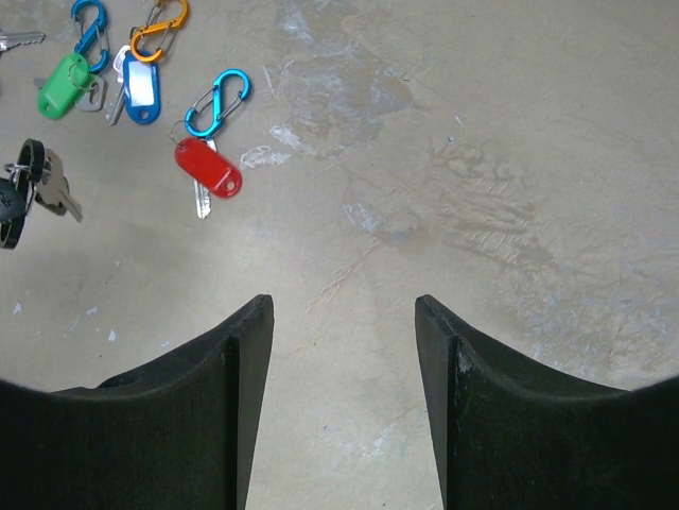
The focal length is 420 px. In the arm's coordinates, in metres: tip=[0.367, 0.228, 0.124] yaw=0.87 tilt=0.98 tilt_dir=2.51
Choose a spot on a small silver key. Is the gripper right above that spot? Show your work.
Small silver key: pixel (53, 191)
Where the gripper would land: (364, 300)
Error right in the image: about -0.139 m
Error up in the image: about 0.052 m
Image right, in the arm's axes = (cos(yaw), sin(yaw)) = (cos(0.87), sin(0.87)) = (0.645, 0.764)
Image up, in the arm's axes = (-sin(yaw), cos(yaw)) = (-0.764, 0.645)
Move = error right * image right + error up * image up = -0.139 * (0.645, 0.764) + 0.052 * (-0.764, 0.645) = (-0.129, -0.073) m
Goal = tip + move = (0.367, 0.228) + (-0.129, -0.073) = (0.238, 0.155) m
Length of the move = sqrt((-0.129)^2 + (-0.073)^2) = 0.148 m
Lined up (within 0.02 m)? 0.148 >= 0.02, so no
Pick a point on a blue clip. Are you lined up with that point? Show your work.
Blue clip: pixel (220, 114)
Where the gripper would land: (364, 300)
Error right in the image: about -0.090 m
Error up in the image: about 0.118 m
Image right, in the arm's axes = (cos(yaw), sin(yaw)) = (cos(0.87), sin(0.87)) = (0.645, 0.764)
Image up, in the arm's axes = (-sin(yaw), cos(yaw)) = (-0.764, 0.645)
Move = error right * image right + error up * image up = -0.090 * (0.645, 0.764) + 0.118 * (-0.764, 0.645) = (-0.148, 0.007) m
Goal = tip + move = (0.367, 0.228) + (-0.148, 0.007) = (0.219, 0.235) m
Length of the move = sqrt((-0.148)^2 + 0.007^2) = 0.148 m
Lined up (within 0.02 m)? 0.148 >= 0.02, so no
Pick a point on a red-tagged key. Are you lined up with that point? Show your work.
Red-tagged key: pixel (204, 164)
Where the gripper would land: (364, 300)
Error right in the image: about -0.101 m
Error up in the image: about 0.087 m
Image right, in the arm's axes = (cos(yaw), sin(yaw)) = (cos(0.87), sin(0.87)) = (0.645, 0.764)
Image up, in the arm's axes = (-sin(yaw), cos(yaw)) = (-0.764, 0.645)
Move = error right * image right + error up * image up = -0.101 * (0.645, 0.764) + 0.087 * (-0.764, 0.645) = (-0.132, -0.021) m
Goal = tip + move = (0.367, 0.228) + (-0.132, -0.021) = (0.235, 0.207) m
Length of the move = sqrt((-0.132)^2 + (-0.021)^2) = 0.134 m
Lined up (within 0.02 m)? 0.134 >= 0.02, so no
